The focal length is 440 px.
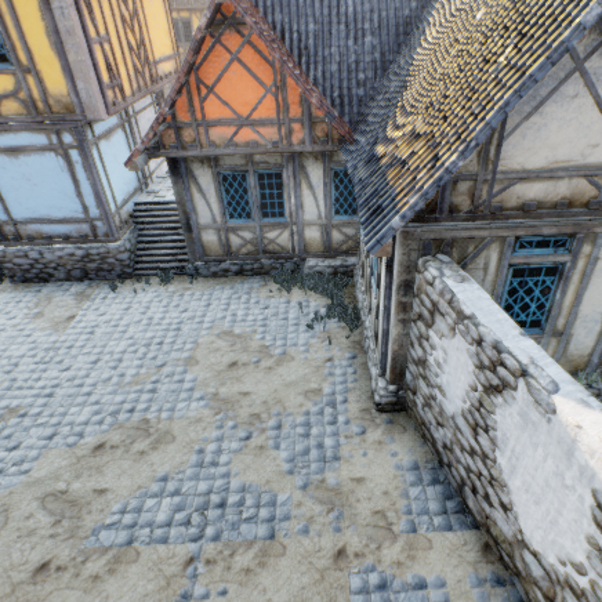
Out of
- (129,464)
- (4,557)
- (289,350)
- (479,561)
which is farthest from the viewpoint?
(289,350)

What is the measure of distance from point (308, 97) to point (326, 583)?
27.4 feet

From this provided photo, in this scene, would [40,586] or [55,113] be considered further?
[55,113]

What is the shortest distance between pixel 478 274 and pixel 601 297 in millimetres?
2109

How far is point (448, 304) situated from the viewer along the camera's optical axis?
5632mm

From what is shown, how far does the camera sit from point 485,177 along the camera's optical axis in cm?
595

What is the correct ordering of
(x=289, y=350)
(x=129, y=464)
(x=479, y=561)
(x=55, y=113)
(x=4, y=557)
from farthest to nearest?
(x=55, y=113)
(x=289, y=350)
(x=129, y=464)
(x=4, y=557)
(x=479, y=561)

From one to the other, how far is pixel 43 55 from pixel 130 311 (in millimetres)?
5725

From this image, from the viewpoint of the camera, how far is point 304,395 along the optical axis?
8332 millimetres

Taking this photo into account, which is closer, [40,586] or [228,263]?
[40,586]

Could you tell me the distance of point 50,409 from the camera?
851 cm

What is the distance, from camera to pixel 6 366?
31.7ft

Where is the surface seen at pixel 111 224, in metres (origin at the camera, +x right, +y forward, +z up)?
(-4.91, 11.96, 1.96)

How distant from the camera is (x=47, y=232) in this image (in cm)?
1217

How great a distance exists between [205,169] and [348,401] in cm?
658

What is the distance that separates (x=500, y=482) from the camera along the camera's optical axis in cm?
519

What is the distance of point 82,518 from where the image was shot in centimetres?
655

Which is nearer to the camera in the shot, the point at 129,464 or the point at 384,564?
the point at 384,564

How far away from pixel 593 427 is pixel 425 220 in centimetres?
351

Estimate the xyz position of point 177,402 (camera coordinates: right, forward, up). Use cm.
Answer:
(-232, 842, -194)

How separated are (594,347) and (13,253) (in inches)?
540

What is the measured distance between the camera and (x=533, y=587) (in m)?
4.87

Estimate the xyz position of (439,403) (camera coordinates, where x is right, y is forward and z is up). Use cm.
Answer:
(208, 640, -154)
